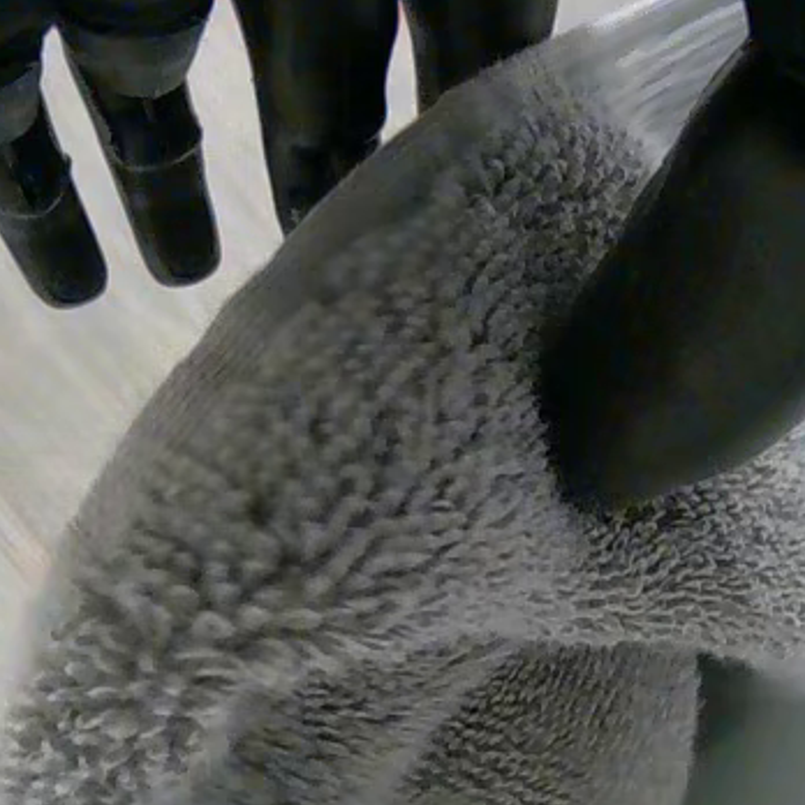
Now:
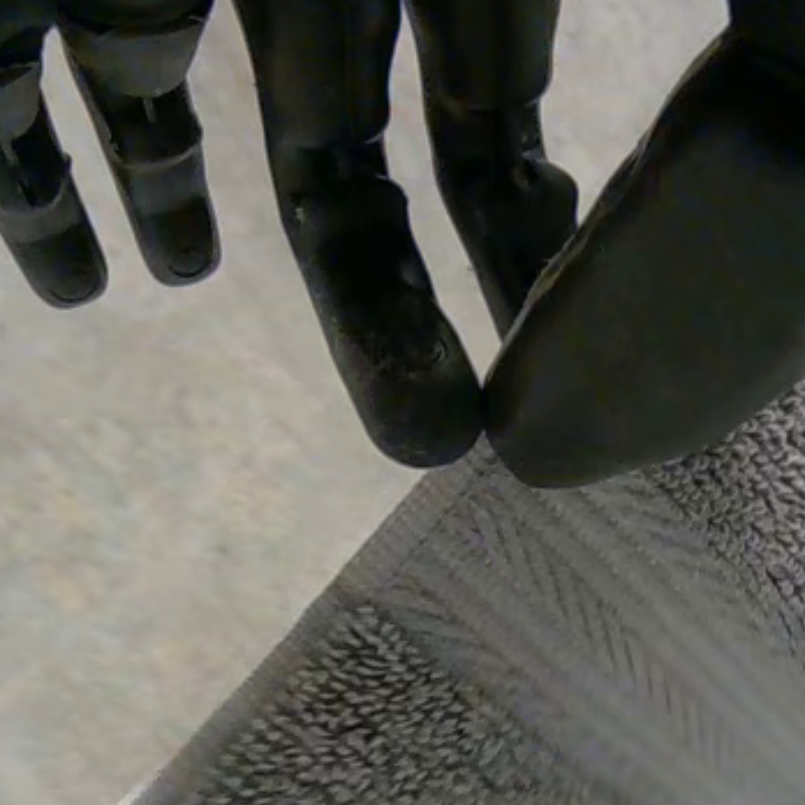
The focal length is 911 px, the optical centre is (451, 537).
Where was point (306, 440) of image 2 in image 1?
out of view
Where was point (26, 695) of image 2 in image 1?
out of view
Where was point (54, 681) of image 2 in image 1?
out of view
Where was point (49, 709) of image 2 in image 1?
out of view
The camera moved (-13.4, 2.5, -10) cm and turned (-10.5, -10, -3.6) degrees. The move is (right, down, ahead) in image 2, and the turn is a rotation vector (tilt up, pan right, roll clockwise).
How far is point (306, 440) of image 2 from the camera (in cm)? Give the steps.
In image 1: out of view, so can't triangulate
Depth by eye ≈ 72.2 cm
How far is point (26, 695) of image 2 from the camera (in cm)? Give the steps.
In image 1: out of view, so can't triangulate
Depth by eye ≈ 65.1 cm
